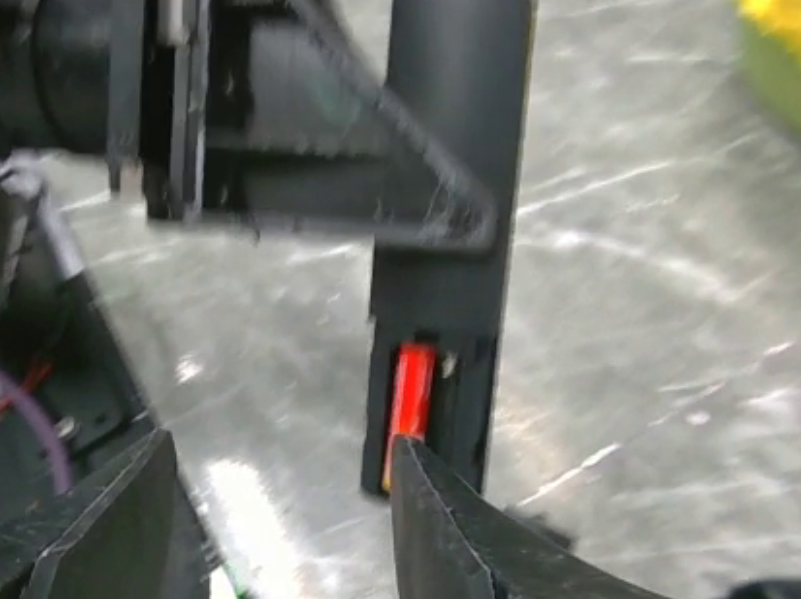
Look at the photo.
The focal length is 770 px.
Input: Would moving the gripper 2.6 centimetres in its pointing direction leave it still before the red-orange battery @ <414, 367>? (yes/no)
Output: yes
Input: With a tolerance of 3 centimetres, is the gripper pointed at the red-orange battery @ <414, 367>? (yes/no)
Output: no
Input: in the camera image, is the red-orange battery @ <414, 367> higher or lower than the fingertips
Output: higher
